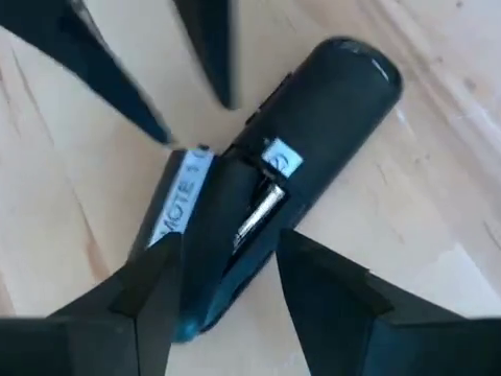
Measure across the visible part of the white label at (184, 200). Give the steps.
Real size: about 1.0 cm
Opposite edges: (168, 194), (195, 205)
Apparent size = sqrt((195 - 168)^2 + (205 - 194)^2) = 29 px
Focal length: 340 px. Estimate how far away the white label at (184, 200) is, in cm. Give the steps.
Distance = focal length * real size / apparent size = 340 * 1.0 / 29 = 11.7 cm
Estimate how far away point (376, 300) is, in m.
0.062
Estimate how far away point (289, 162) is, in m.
0.123
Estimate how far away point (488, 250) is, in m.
0.132
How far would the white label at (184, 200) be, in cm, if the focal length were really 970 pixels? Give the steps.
Distance = focal length * real size / apparent size = 970 * 1.0 / 29 = 33.4 cm
